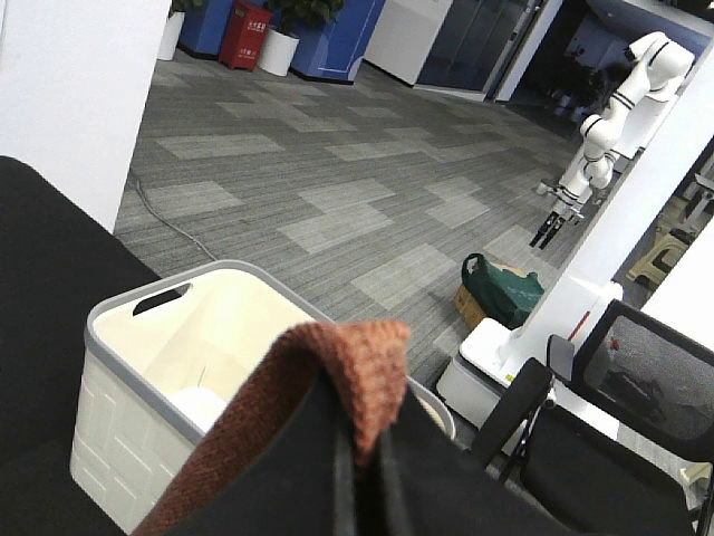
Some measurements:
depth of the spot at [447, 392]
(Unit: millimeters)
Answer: 2060
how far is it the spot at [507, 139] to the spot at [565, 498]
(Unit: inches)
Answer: 229.2
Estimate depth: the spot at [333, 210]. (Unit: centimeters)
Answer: 318.7
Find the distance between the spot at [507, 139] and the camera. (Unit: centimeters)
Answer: 664.6
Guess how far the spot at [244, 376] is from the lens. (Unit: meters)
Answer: 0.767
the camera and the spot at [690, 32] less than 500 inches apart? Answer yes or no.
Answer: yes
